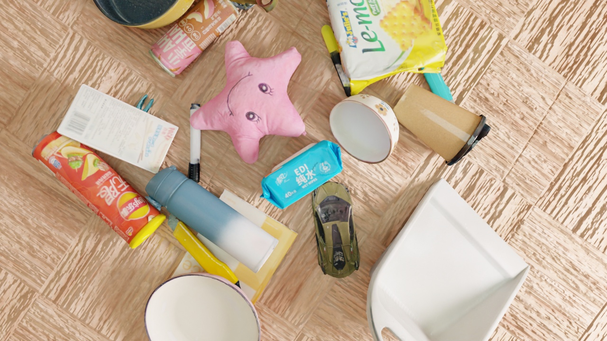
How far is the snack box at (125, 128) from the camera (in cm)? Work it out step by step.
Opposite edges: (68, 108), (167, 152)
Physical size across the view ≈ 17.0 cm
Apparent size = √((167 - 68)² + (152 - 108)²) = 108 px
Focal length ≈ 440 px
Distance from the camera = focal length · physical size / apparent size = 440 · 17.0 / 108 = 69.3 cm
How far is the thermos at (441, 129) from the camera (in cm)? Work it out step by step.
Opposite edges: (406, 88), (473, 146)
Physical size across the view ≈ 13.9 cm
Apparent size = √((473 - 406)² + (146 - 88)²) = 89 px
Distance from the camera = focal length · physical size / apparent size = 440 · 13.9 / 89 = 68.7 cm
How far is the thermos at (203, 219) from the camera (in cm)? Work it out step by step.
Opposite edges: (153, 176), (268, 257)
Physical size across the view ≈ 22.2 cm
Apparent size = √((268 - 153)² + (257 - 176)²) = 141 px
Distance from the camera = focal length · physical size / apparent size = 440 · 22.2 / 141 = 69.3 cm
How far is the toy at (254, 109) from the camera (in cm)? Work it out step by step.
Opposite edges: (243, 46), (243, 160)
Physical size across the view ≈ 18.0 cm
Apparent size = 160 - 46 = 114 px
Distance from the camera = focal length · physical size / apparent size = 440 · 18.0 / 114 = 69.5 cm
